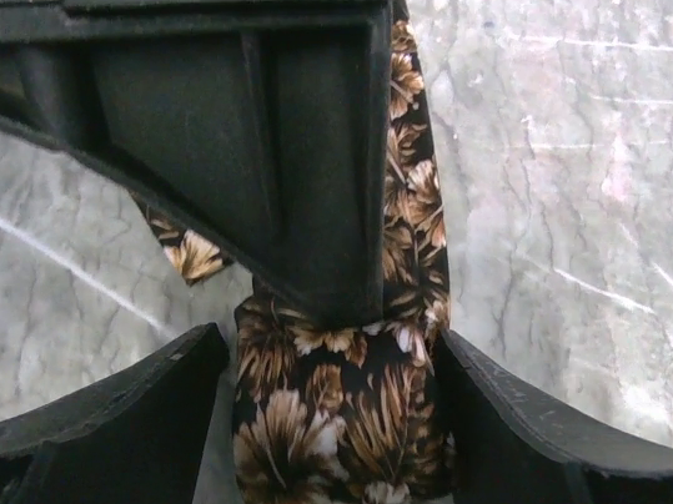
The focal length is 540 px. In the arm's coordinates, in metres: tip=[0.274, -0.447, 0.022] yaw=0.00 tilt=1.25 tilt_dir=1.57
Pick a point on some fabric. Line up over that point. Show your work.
Fabric: at (343, 441)
Where the gripper would land: (326, 339)
Error right in the image ≈ 0.005 m
Error up in the image ≈ -0.029 m
Image right, in the arm's axes = (cos(yaw), sin(yaw)) = (cos(0.00), sin(0.00)) = (1.000, 0.000)
Image up, in the arm's axes = (-sin(yaw), cos(yaw)) = (0.000, 1.000)
Move = error right * image right + error up * image up = 0.005 * (1.000, 0.000) + (-0.029) * (0.000, 1.000) = (0.005, -0.029) m
Target = tip + move = (0.274, -0.447) + (0.005, -0.029) = (0.279, -0.476) m
Length of the move = sqrt(0.005^2 + (-0.029)^2) = 0.029 m
Lined up before moving (within 0.02 m)? 0.029 >= 0.02, so no
